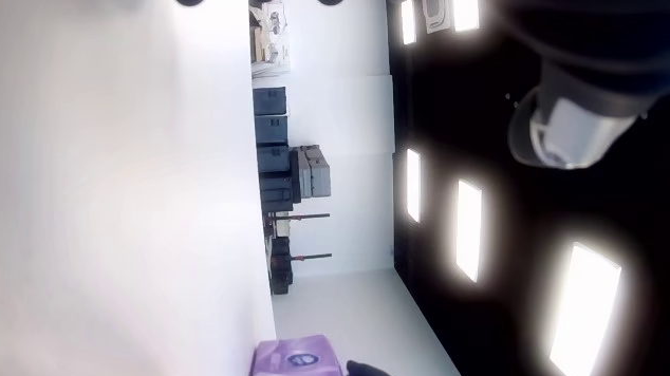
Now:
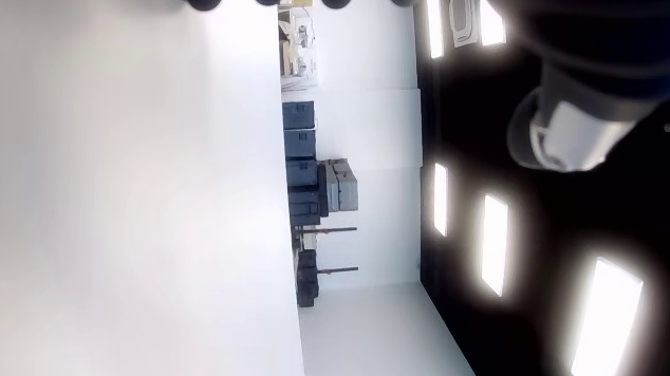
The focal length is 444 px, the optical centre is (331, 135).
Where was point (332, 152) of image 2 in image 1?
[304, 138]
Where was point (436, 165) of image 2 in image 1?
[409, 151]
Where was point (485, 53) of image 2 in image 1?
[458, 39]
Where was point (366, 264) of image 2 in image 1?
[339, 251]
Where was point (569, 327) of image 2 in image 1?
[546, 314]
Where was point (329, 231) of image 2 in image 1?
[302, 218]
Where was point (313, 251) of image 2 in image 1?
[286, 238]
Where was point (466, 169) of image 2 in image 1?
[439, 156]
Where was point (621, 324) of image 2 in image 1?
[601, 310]
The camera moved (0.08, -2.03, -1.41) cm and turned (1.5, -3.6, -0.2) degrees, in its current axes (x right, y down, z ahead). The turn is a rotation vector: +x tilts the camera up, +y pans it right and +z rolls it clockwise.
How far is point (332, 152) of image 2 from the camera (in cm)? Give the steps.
In image 1: (304, 138)
Lens distortion: small
With the camera's turn undone = (304, 138) rotated by (-1.5, 3.6, 0.2) degrees = (332, 150)
Disparity in y = 150 - 152 = -2 px, too small to triangulate
Depth ~ 420.4 cm
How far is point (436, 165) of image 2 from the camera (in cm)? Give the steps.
In image 1: (409, 151)
Lens distortion: small
With the camera's turn undone = (409, 151) rotated by (-1.5, 3.6, 0.2) degrees = (438, 163)
Disparity in x = 438 - 436 = 2 px, too small to triangulate
Depth ~ 401.9 cm
